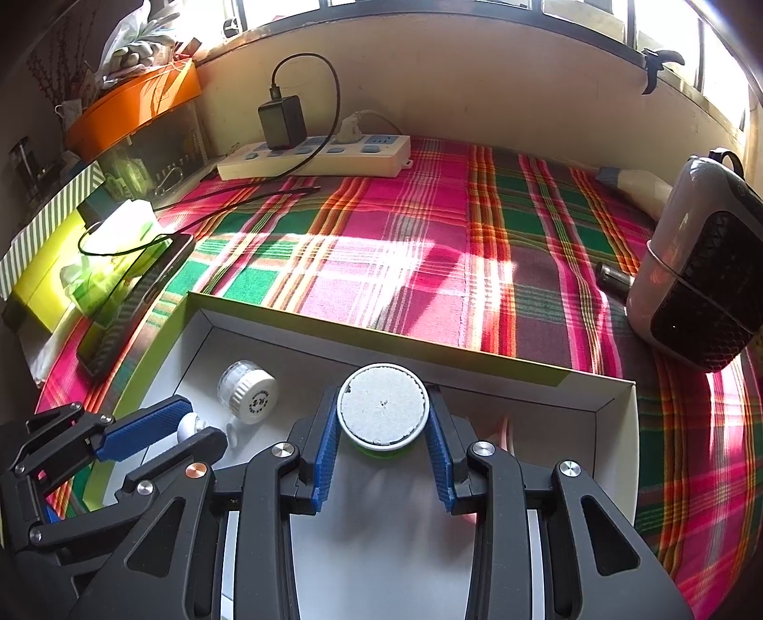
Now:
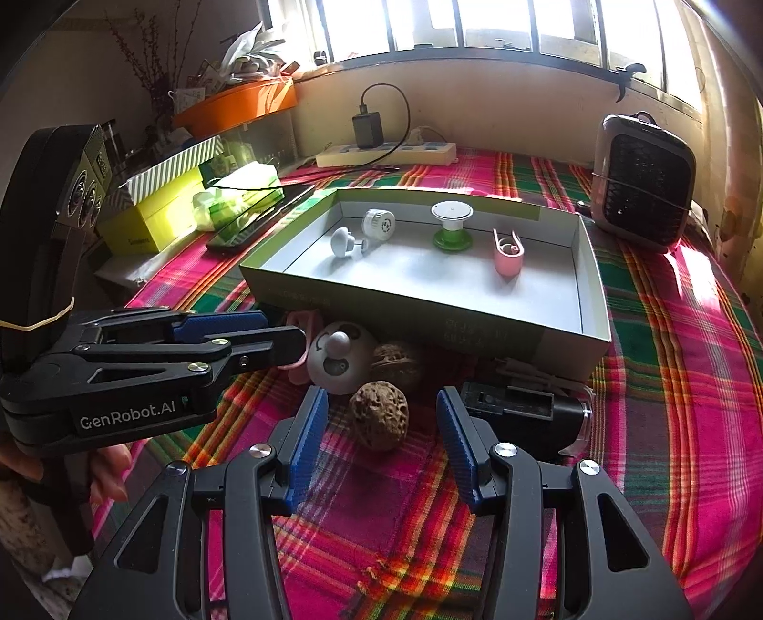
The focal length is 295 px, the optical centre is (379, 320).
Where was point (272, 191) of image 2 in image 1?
[146, 249]
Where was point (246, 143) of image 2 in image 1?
[134, 159]
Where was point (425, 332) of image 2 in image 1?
out of view
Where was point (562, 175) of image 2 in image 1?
[566, 192]
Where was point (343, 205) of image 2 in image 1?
[208, 314]
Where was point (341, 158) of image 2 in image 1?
[247, 168]
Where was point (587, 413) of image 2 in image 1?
out of view
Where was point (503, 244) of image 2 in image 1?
hidden
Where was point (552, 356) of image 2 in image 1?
out of view
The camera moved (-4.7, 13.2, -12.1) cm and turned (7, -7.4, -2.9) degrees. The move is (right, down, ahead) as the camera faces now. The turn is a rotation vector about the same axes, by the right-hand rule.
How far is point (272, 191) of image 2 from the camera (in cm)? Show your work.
Same point in image 1: (146, 249)
Lens distortion: too large to triangulate
Estimated depth ≈ 39.3 cm
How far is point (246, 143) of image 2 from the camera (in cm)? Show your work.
Same point in image 1: (134, 159)
Lens distortion: too large to triangulate
Estimated depth ≈ 45.9 cm
